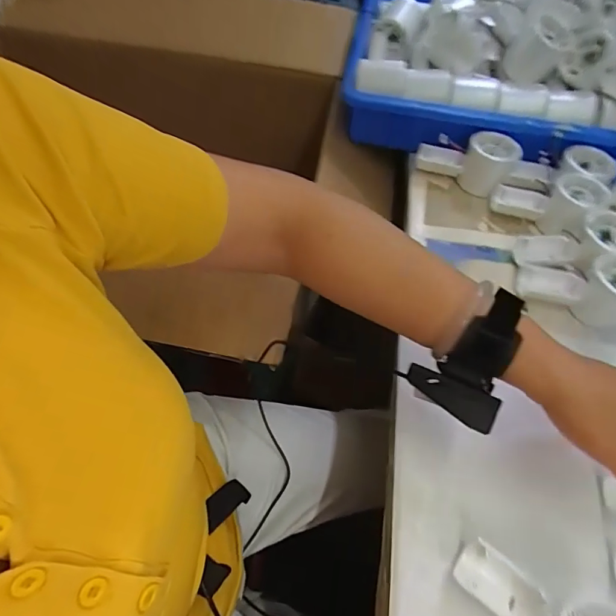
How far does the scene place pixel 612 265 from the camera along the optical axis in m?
0.438

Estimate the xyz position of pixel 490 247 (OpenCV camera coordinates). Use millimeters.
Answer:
(218, -72, 516)

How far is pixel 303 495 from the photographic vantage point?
52.7 centimetres

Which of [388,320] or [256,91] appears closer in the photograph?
[388,320]

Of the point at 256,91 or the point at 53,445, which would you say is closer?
the point at 53,445

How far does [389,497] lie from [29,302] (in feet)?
1.055

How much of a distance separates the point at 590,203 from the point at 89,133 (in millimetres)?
516

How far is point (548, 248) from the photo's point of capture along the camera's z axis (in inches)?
19.23

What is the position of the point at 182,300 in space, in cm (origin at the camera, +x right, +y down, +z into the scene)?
(-12.9, -0.8, 44.7)

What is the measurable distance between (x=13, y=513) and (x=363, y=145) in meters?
0.566

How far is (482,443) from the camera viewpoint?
0.381 m

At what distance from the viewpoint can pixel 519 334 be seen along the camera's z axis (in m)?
0.298

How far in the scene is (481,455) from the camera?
37.9cm

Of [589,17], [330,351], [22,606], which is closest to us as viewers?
[22,606]

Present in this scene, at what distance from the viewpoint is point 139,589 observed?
21.6 cm

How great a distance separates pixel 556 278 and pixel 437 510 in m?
0.278

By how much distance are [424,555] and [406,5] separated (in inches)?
26.43

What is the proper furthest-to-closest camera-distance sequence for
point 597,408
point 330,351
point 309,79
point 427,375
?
point 330,351 > point 309,79 > point 427,375 > point 597,408

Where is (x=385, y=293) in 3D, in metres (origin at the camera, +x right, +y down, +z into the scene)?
(0.057, -0.011, 0.319)

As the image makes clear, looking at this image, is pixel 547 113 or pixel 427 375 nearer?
pixel 427 375

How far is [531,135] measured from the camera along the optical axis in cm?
53.9

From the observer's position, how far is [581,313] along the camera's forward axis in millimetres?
454

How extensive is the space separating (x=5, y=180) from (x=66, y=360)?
8.6 centimetres
